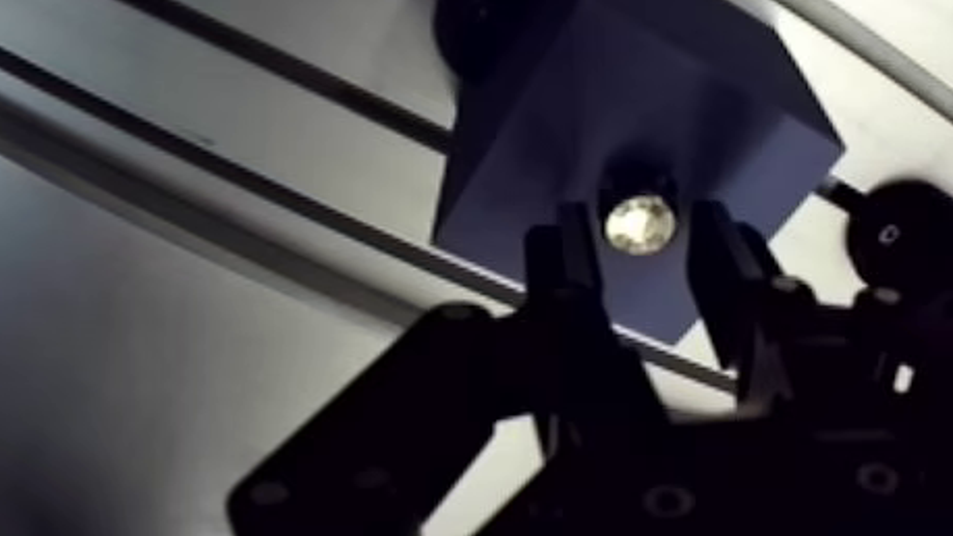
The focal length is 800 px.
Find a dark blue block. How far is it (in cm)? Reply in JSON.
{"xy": [623, 73], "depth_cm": 16.9}
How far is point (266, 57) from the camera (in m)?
0.254
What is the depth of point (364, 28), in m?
0.242
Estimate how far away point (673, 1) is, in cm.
19.3
